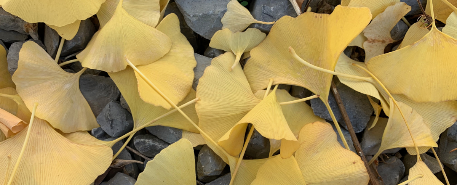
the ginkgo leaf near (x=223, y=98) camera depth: 8 inches.
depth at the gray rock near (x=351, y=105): 9 inches.
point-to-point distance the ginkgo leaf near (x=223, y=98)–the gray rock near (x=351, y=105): 3 inches.
